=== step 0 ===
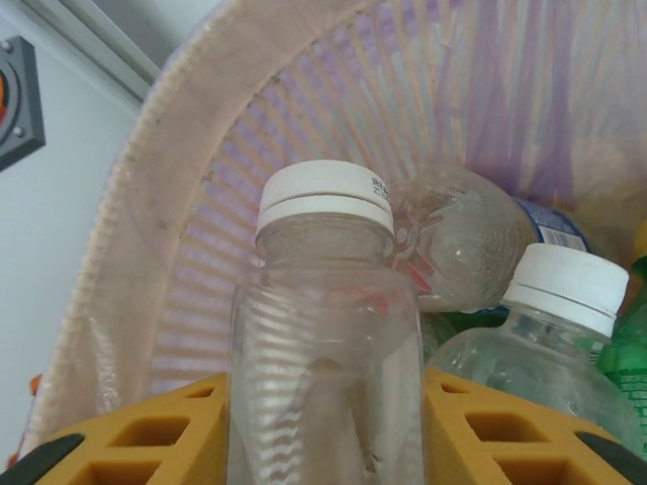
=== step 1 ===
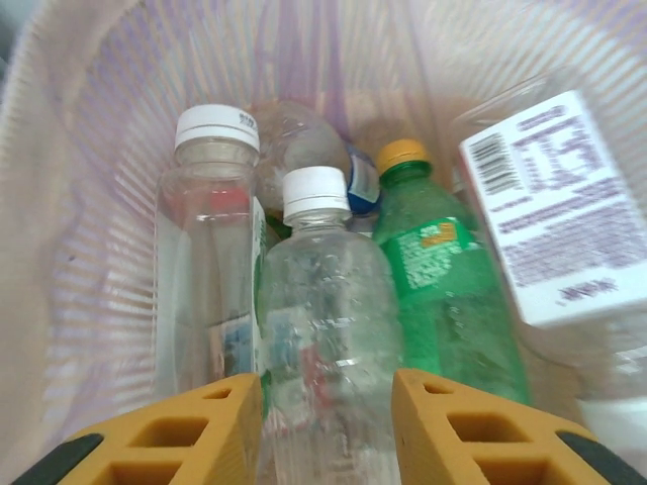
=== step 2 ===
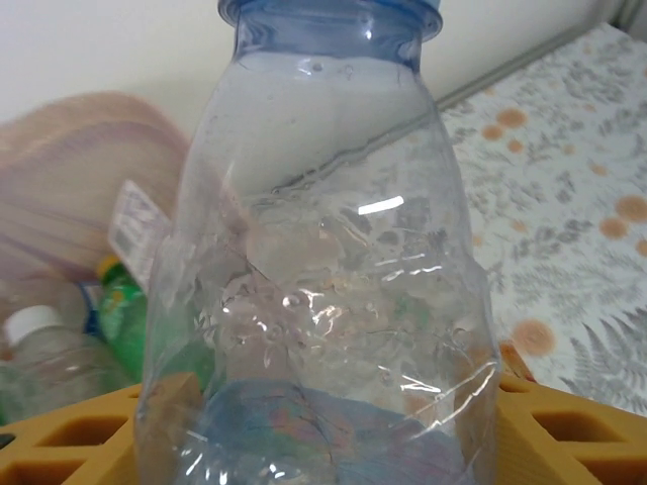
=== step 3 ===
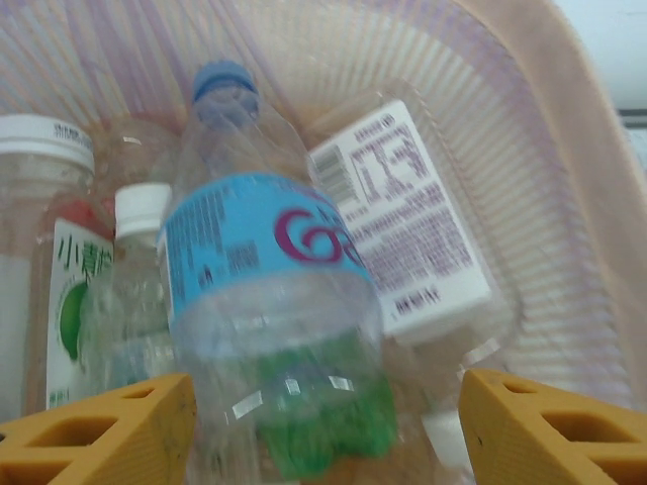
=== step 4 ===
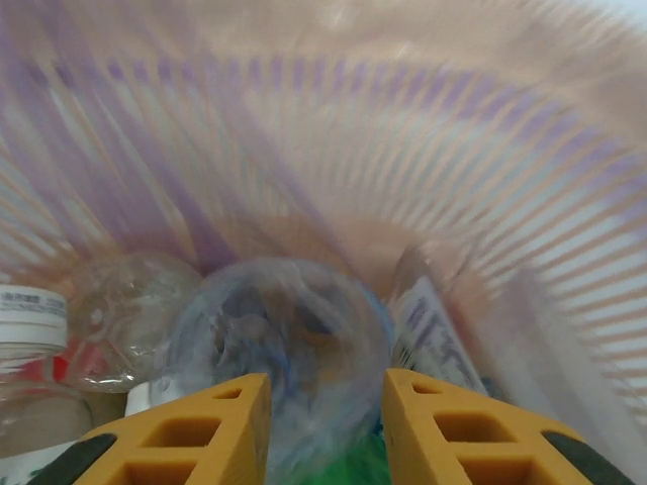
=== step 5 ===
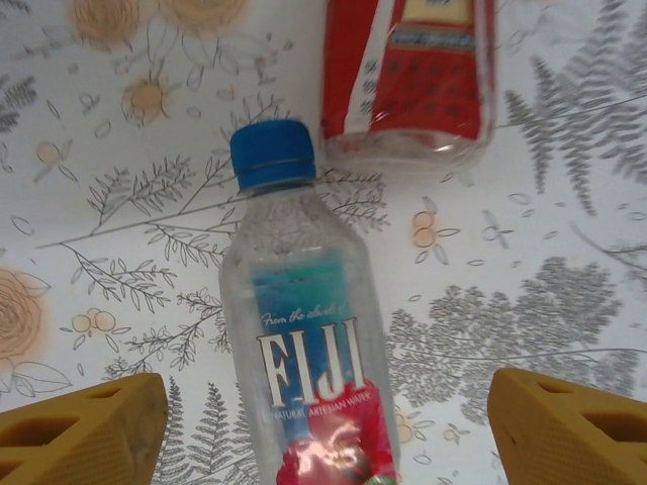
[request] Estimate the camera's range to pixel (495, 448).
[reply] Approximately 196 mm.
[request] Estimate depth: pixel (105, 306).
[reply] Approximately 179 mm.
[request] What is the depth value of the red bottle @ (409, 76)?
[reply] Approximately 117 mm.
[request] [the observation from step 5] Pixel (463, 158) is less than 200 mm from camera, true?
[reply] Yes.
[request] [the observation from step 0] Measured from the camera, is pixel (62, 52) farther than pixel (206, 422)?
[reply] Yes.
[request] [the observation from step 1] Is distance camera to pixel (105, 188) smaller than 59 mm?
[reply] No.
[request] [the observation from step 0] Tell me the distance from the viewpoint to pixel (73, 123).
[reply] Approximately 339 mm.
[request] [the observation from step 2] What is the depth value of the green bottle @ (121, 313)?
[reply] Approximately 266 mm.
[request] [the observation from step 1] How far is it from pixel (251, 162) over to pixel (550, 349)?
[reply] Approximately 156 mm.
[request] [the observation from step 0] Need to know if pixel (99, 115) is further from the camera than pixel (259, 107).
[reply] Yes.
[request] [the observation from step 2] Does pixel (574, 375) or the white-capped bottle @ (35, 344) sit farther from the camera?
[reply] Pixel (574, 375).
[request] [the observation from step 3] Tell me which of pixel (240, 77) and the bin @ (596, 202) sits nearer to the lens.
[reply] The bin @ (596, 202).
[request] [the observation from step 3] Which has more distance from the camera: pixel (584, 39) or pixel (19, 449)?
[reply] Pixel (584, 39).
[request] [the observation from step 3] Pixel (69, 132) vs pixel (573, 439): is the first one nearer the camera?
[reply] No.
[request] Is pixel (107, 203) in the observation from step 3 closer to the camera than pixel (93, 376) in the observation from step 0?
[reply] No.
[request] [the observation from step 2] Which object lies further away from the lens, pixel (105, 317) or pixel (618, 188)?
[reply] Pixel (618, 188).
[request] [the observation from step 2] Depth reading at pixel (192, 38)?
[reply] Approximately 417 mm.
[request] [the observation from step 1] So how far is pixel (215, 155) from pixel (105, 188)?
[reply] Approximately 54 mm.
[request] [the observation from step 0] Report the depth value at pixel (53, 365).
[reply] Approximately 73 mm.
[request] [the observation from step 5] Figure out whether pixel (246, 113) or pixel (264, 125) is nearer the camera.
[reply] Pixel (264, 125).
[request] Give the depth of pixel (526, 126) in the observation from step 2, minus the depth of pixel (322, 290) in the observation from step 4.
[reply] 425 mm.
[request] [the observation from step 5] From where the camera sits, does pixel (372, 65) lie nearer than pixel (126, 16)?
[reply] Yes.
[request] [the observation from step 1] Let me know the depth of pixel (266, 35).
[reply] Approximately 177 mm.
